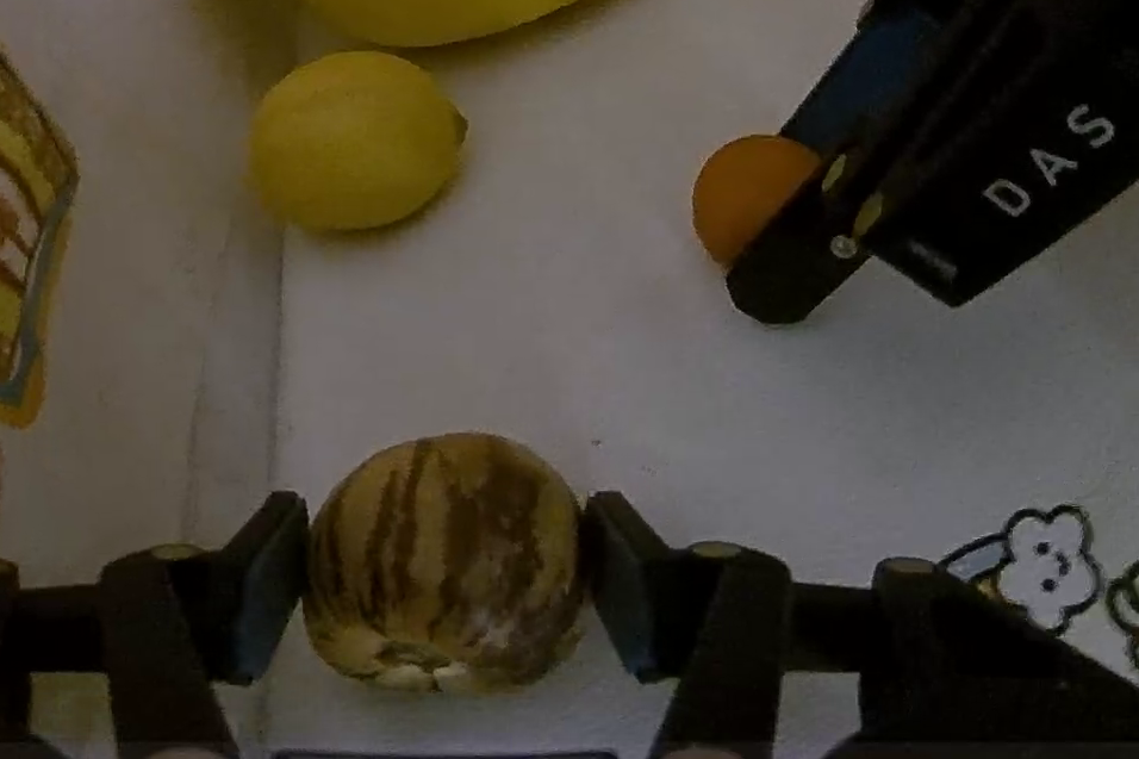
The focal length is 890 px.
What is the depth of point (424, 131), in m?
0.250
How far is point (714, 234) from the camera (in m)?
0.181
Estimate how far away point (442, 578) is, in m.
0.129
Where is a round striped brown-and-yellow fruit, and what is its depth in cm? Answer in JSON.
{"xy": [442, 570], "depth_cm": 13.0}
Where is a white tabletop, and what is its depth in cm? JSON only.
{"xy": [555, 334], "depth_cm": 21.2}
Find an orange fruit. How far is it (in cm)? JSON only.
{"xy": [739, 188], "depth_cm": 17.6}
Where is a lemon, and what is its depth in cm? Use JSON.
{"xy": [352, 141], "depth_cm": 24.3}
